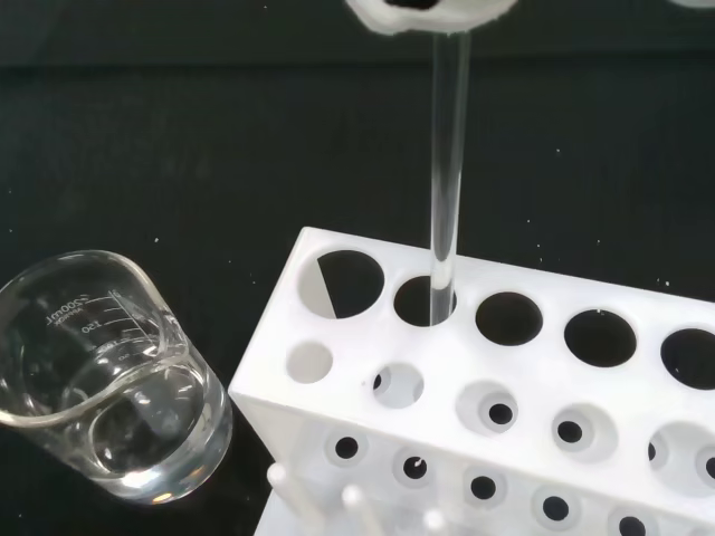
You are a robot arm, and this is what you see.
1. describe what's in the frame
A clear glass beaker of colorless liquid sits beside a white rack with rows of holes on a black surface, with a clear glass tube or rod held upright over one of the holes.
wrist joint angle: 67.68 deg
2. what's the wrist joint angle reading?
67.68 deg
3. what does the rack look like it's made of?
White plastic
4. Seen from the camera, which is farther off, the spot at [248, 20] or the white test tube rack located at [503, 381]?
the spot at [248, 20]
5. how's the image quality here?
Bit soft, but well lit enough to make out the main objects, with some glare on the shiny parts.
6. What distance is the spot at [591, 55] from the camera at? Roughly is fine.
42cm
